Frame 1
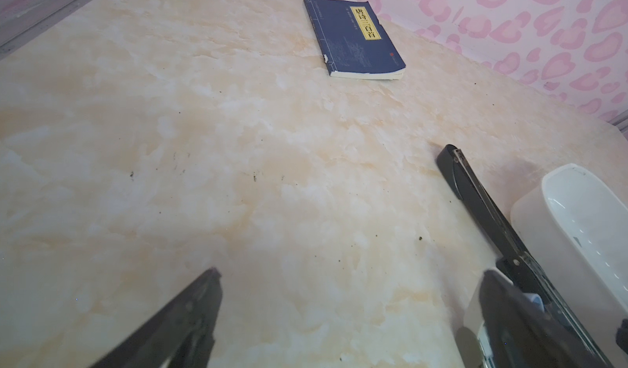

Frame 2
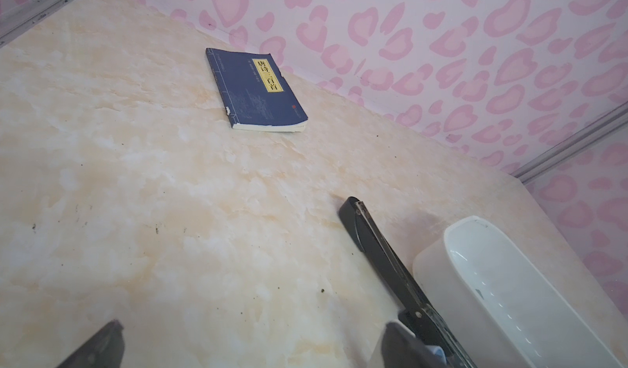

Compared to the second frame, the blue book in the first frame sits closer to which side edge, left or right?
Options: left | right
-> right
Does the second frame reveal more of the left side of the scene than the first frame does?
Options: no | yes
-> no
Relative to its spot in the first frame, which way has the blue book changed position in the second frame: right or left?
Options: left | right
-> left
